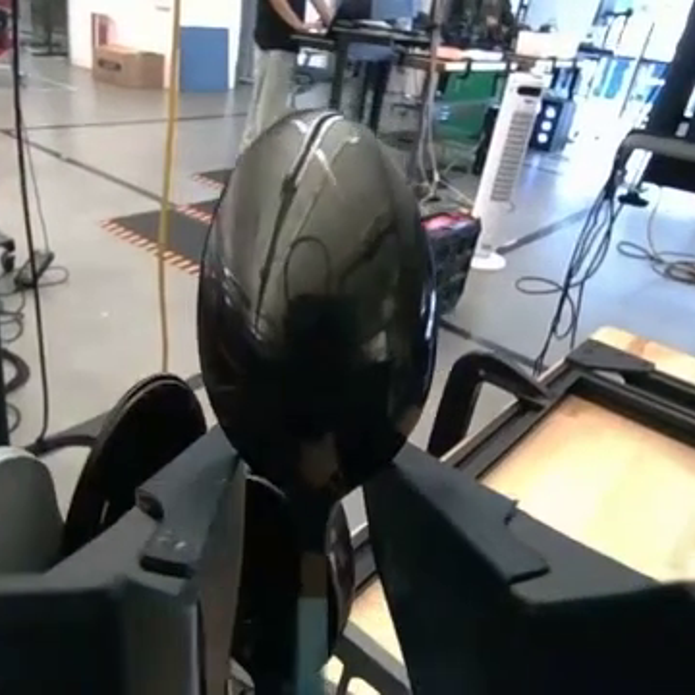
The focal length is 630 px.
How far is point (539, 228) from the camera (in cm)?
371.2
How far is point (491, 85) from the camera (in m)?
4.314
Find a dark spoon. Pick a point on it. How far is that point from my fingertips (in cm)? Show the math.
Where the fingertips would meet: at (314, 463), depth ≈ 11.0 cm
Dark spoon: at (313, 319), depth ≈ 7.9 cm
Forward = object depth - fingertip depth = 7.9 - 11.0 = -3.1 cm
Right of the fingertips ≈ -0.3 cm
Down from the fingertips ≈ -2.3 cm
Distance = √(forward² + right² + down²) = √((-3.1)² + (-0.3)² + (-2.3)²) = 3.9 cm
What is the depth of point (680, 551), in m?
0.385
